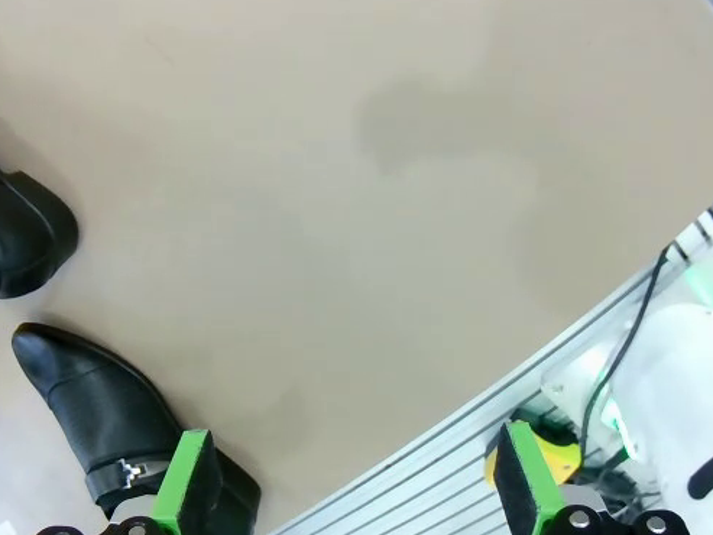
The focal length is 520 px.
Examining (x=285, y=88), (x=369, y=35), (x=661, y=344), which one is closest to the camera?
(x=369, y=35)

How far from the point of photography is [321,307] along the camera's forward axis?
1.174 ft

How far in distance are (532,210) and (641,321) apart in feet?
0.74

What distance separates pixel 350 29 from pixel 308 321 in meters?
0.20

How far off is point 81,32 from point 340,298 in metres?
0.26

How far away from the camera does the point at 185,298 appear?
14.71 inches

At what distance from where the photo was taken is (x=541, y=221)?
308 mm

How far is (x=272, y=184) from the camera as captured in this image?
0.33 m

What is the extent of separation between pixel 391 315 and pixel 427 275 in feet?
0.13

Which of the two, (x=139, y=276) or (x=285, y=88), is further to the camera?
(x=139, y=276)

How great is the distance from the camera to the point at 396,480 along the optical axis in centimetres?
61.4

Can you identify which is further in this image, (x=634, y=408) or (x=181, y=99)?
(x=634, y=408)

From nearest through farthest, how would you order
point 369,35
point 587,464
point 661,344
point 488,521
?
point 369,35
point 661,344
point 587,464
point 488,521

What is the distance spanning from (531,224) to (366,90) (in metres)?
0.13

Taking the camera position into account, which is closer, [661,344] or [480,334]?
[480,334]

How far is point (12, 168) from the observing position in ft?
1.14

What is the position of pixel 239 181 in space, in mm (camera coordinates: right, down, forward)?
(-74, -55, 327)

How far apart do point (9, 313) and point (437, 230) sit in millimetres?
389

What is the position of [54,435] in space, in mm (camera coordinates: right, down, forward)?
(-326, 179, 484)

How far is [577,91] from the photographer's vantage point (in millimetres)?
271

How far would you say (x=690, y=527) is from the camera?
0.29 meters

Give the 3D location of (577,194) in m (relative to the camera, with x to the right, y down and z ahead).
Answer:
(0.133, -0.045, 0.297)

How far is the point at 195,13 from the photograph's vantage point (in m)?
0.28
